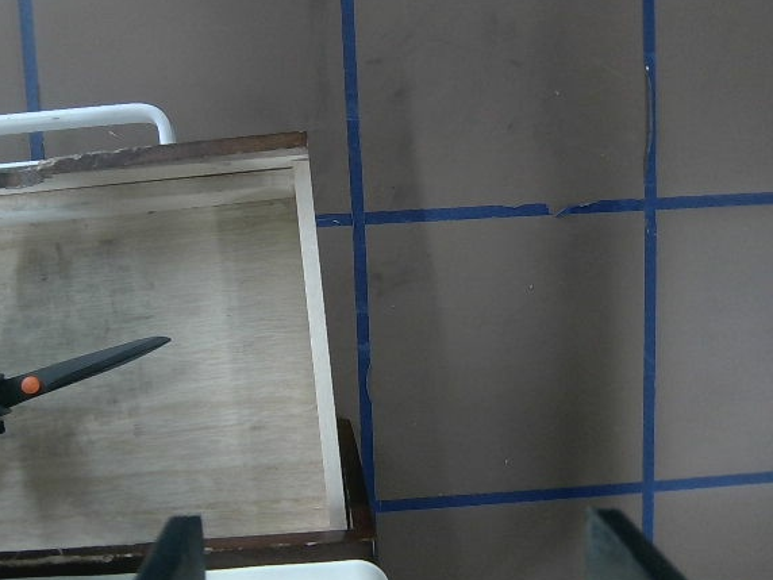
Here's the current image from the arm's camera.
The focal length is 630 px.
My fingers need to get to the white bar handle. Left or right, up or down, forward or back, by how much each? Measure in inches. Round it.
Looks like 5 inches left, 6 inches up and 8 inches forward.
